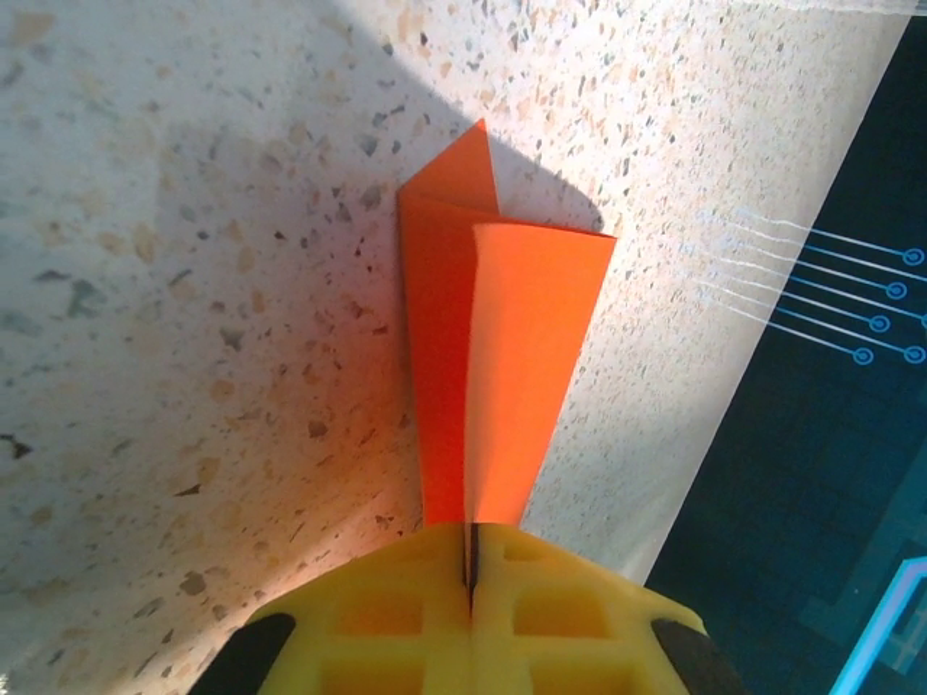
Input: What offset, measured in the gripper's frame, separates the fingertips from the thin bright orange paper sheet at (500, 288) (cm)? Number only. Use signs: + is right and up and forward.
Output: (+0.5, +3.6, +2.7)
